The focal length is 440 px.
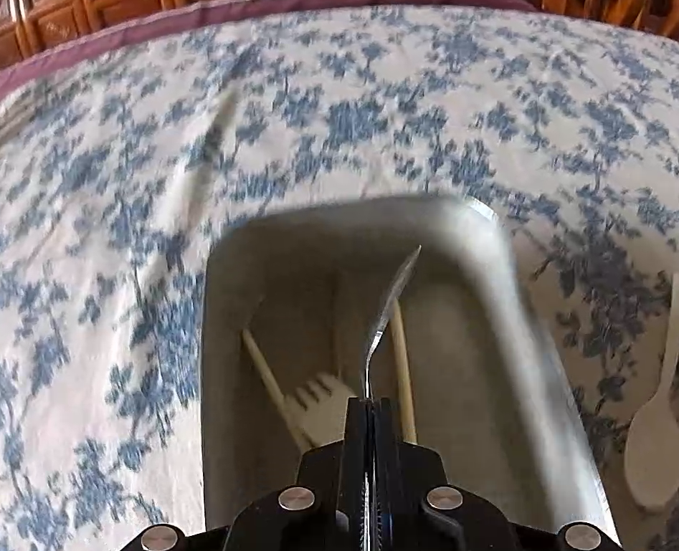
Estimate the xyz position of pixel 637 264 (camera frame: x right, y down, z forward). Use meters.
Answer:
(0.181, -0.010, 0.225)

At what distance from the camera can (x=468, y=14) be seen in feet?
1.577

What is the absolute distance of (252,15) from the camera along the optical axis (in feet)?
2.694

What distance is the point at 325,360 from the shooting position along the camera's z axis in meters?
0.199

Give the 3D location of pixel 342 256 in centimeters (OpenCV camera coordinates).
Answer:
(0.1, -0.9, 20.6)

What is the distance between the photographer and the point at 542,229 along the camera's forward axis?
24.5 centimetres

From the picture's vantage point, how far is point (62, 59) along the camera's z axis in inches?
33.59

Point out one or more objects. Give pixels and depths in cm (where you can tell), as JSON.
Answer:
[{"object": "spoon", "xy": [389, 309], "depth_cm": 20.3}, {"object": "tray", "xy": [522, 317]}]

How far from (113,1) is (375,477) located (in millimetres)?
1325

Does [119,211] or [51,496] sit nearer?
[51,496]

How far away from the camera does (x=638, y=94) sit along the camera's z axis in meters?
0.359

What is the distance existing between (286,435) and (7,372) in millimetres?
181

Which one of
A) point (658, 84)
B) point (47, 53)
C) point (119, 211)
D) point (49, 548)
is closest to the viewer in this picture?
point (49, 548)

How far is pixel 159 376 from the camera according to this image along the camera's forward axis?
0.201 metres

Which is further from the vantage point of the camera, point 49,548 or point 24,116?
point 24,116

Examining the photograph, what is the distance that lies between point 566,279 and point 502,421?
0.094 meters

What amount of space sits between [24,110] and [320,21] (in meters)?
0.388

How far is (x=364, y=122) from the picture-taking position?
320 millimetres
